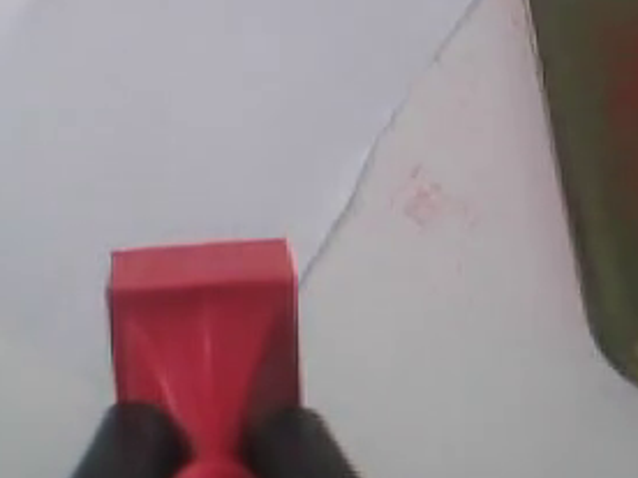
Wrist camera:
Question: The red stamp near (202, 329) — depth?
Answer: ~11.4cm

Question: Pixel (398, 51) — depth?
Answer: ~28.1cm

Question: The white paper near (186, 63) — depth?
Answer: ~28.5cm

Question: Pixel (12, 220) — depth?
Answer: ~29.3cm

Question: Pixel (394, 356) — depth?
Answer: ~29.0cm

Question: Pixel (56, 359) — depth?
Answer: ~29.6cm

Question: what is distance of pixel (486, 255) to the camera
Answer: ~28.6cm

Question: what depth is pixel (486, 299) at
Answer: ~28.7cm

